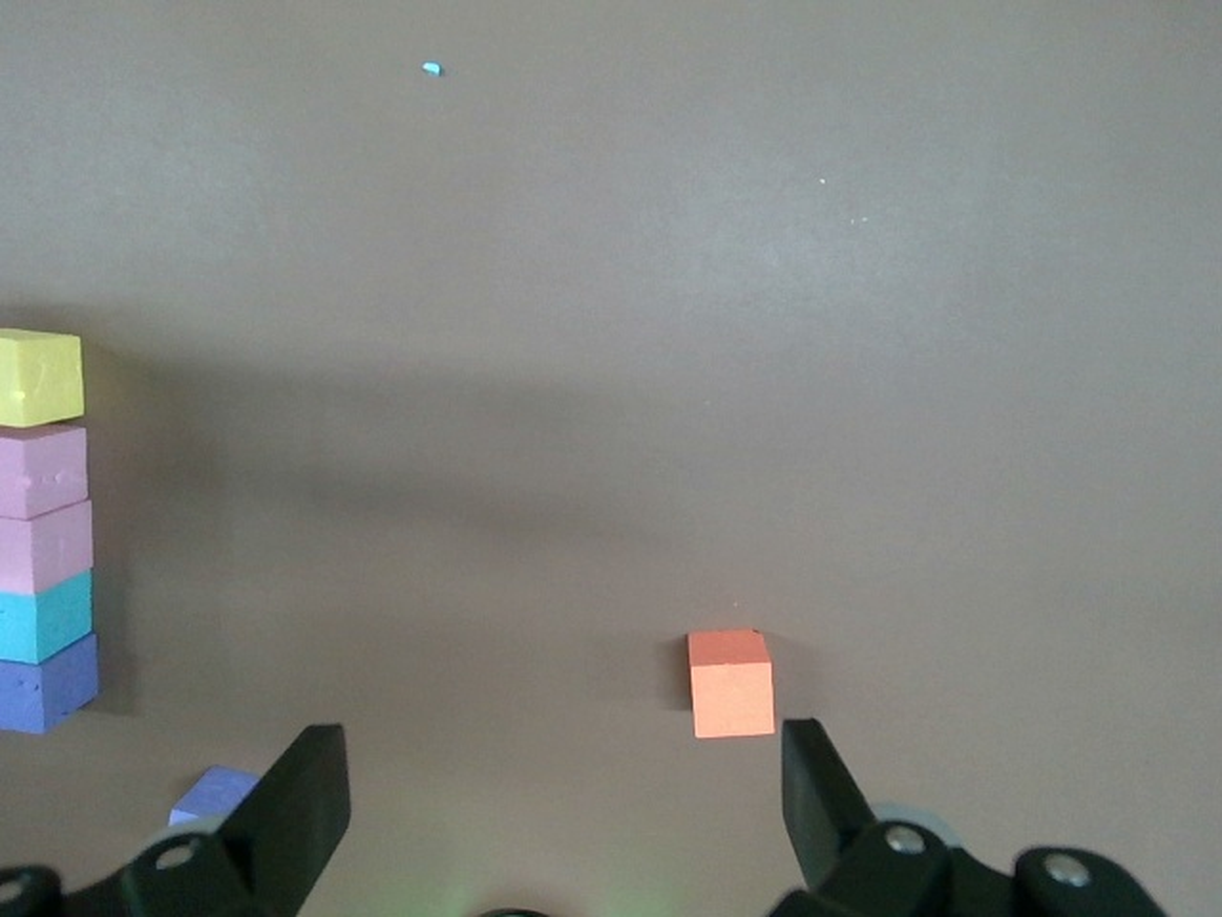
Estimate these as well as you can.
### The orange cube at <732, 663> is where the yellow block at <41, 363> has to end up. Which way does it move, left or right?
right

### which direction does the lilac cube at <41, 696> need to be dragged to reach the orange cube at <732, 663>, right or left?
right

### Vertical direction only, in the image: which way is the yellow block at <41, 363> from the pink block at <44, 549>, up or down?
up

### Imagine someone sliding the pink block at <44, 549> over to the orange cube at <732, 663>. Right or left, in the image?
right

